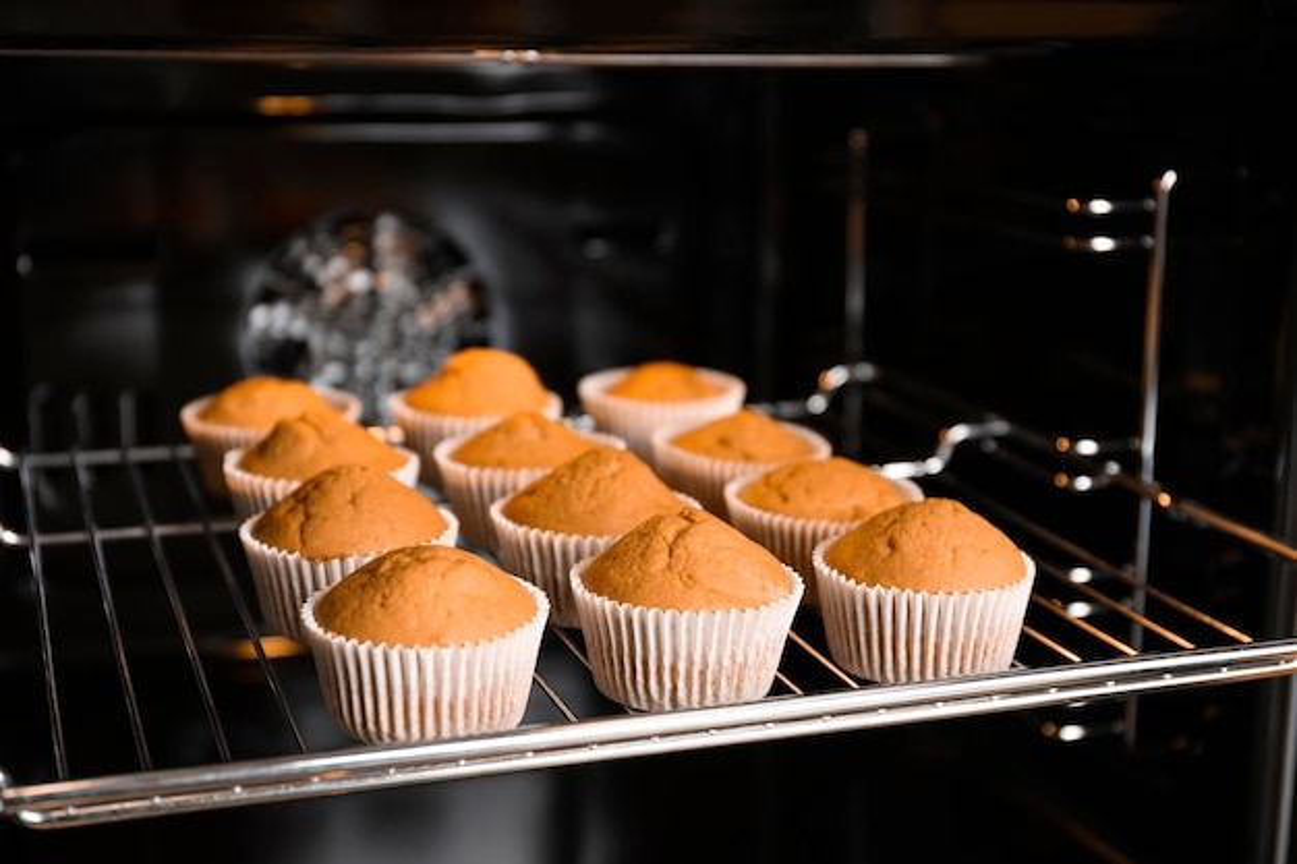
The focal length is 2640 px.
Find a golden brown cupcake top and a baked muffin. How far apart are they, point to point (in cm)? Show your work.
Golden brown cupcake top: pixel (425, 599), depth ~ 81.0 cm
Baked muffin: pixel (425, 645), depth ~ 80.3 cm
Offset across the image ~ 1.3 cm
Depth offset = 81.0 - 80.3 = 0.7 cm
Total distance = sqrt(offset across the image**2 + depth offset**2) = sqrt(1.3**2 + 0.7**2) = 1.5 cm
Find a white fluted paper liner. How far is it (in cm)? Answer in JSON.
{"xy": [425, 680], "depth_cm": 80.8}
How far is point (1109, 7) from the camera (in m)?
0.86
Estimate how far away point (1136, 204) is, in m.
0.92
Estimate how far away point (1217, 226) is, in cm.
89.8
